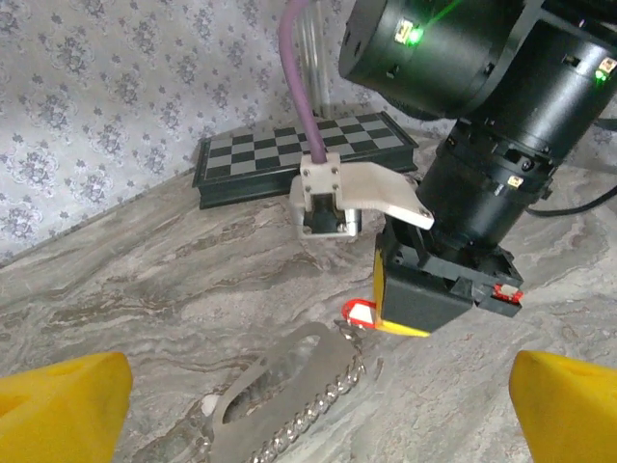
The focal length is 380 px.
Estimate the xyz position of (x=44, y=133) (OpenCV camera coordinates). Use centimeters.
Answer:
(-39.4, -14.4, 54.8)

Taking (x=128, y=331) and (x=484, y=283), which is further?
(x=128, y=331)

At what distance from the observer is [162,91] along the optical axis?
659 mm

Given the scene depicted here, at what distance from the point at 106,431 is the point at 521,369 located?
0.098m

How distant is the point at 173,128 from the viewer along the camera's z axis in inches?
27.34

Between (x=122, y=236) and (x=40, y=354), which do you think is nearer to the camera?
(x=40, y=354)

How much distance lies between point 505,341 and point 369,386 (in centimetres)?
13.1

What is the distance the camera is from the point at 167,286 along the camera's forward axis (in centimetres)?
45.4

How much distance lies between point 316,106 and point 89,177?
0.548 meters

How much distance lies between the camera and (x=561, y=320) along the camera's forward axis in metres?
0.350

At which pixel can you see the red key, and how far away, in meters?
[359, 312], 0.269 meters

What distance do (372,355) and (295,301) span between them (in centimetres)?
10.5

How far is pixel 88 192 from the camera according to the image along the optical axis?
0.617 m

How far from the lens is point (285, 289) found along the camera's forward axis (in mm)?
427

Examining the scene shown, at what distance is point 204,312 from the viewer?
1.356ft

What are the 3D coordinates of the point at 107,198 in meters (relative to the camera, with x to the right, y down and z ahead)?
(-0.351, -0.058, 0.642)

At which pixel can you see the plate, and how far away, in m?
[289,386], 0.326 m

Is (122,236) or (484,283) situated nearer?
(484,283)

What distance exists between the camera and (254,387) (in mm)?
333
